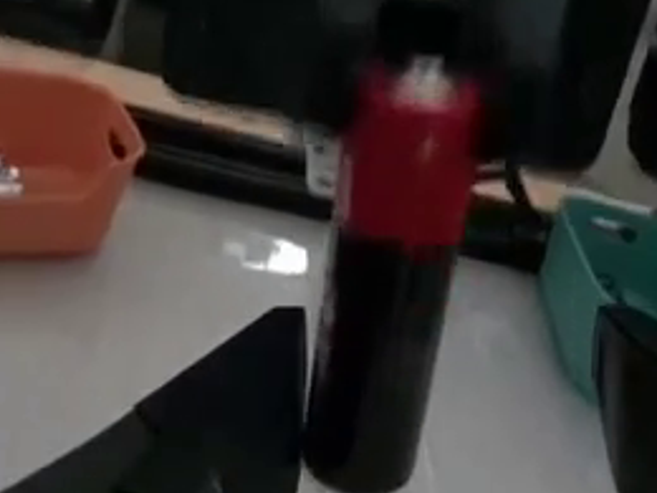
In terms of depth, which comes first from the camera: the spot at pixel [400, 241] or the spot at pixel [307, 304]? the spot at pixel [400, 241]
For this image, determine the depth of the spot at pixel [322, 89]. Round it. 0.09 m
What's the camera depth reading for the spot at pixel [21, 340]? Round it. 0.37 m
